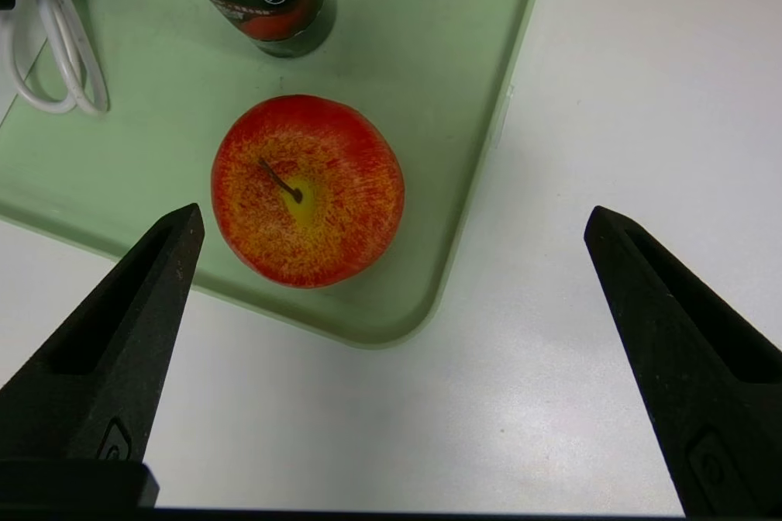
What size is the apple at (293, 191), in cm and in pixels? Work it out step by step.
Real size ≈ 7.4 cm
Endpoints: (211, 191), (404, 191)
Size in the image = 404 - 211 = 193 px
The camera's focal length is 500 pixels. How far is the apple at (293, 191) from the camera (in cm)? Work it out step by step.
Distance from the camera = focal length × real size / size in the image = 500 × 7.4 / 193 = 19.2 cm
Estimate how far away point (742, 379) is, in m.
0.073
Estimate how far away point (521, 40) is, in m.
0.231
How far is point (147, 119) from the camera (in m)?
0.272
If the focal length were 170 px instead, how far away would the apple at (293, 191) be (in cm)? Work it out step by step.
Distance from the camera = focal length × real size / size in the image = 170 × 7.4 / 193 = 6.5 cm
